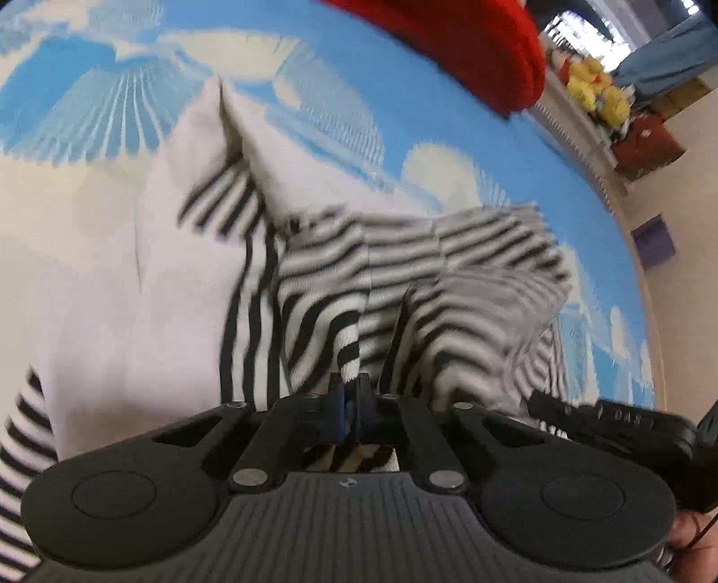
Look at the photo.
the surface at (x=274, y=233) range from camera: 210 mm.
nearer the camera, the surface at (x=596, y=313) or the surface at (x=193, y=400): The surface at (x=193, y=400).
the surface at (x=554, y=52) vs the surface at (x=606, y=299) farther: The surface at (x=554, y=52).
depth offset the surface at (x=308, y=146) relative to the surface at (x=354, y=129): -42 mm.
